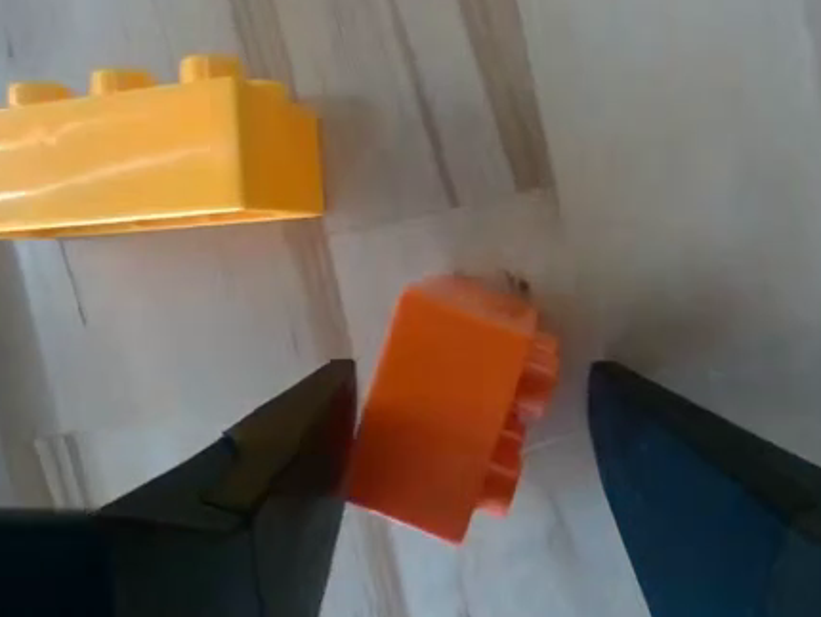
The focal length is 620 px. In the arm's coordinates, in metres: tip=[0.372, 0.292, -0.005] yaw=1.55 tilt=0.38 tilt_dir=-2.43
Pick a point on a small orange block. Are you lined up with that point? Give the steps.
Small orange block: at (466, 373)
Spot straight below the gripper: (483, 392)
Offset right in the picture ~ 0.002 m
Offset up in the picture ~ 0.008 m
Picture right, in the arm's axes = (cos(yaw), sin(yaw)) = (cos(1.55), sin(1.55)) = (0.021, 1.000)
Picture up, in the arm's axes = (-sin(yaw), cos(yaw)) = (-1.000, 0.021)
Move = offset right * picture right + offset up * picture up = 0.002 * (0.021, 1.000) + 0.008 * (-1.000, 0.021) = (-0.008, 0.002) m
New position = tip + move = (0.372, 0.292) + (-0.008, 0.002) = (0.364, 0.294) m
Distance to move = sqrt((-0.008)**2 + 0.002**2) = 0.008 m
Lined up (within 0.02 m)? 0.008 < 0.02, so yes
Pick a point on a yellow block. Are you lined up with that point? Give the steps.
Yellow block: at (144, 155)
Spot straight below the gripper: (483, 392)
Offset right in the picture ~ -0.045 m
Offset up in the picture ~ 0.040 m
Picture right, in the arm's axes = (cos(yaw), sin(yaw)) = (cos(1.55), sin(1.55)) = (0.021, 1.000)
Picture up, in the arm's axes = (-sin(yaw), cos(yaw)) = (-1.000, 0.021)
Move = offset right * picture right + offset up * picture up = -0.045 * (0.021, 1.000) + 0.040 * (-1.000, 0.021) = (-0.041, -0.044) m
New position = tip + move = (0.372, 0.292) + (-0.041, -0.044) = (0.331, 0.248) m
Distance to move = sqrt((-0.041)**2 + (-0.044)**2) = 0.060 m
Lined up (within 0.02 m)? 0.060 >= 0.02, so no
